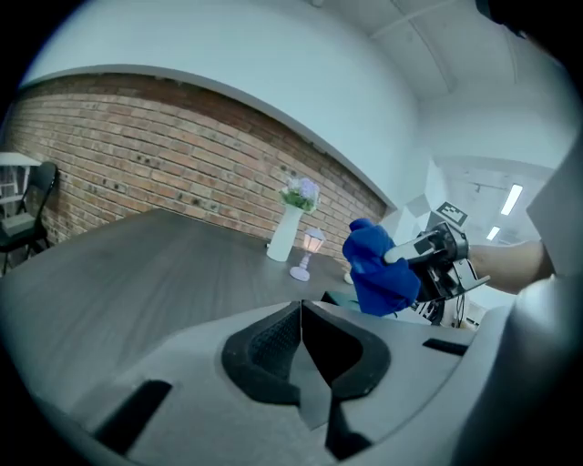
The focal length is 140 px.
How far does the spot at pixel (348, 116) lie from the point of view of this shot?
0.691m.
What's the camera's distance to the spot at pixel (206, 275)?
0.277m.
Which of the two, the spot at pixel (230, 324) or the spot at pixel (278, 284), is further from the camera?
The spot at pixel (278, 284).
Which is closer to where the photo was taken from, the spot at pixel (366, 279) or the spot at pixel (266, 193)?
The spot at pixel (366, 279).
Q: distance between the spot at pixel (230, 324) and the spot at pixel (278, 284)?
0.326m.
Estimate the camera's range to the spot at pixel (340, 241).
1.095m.
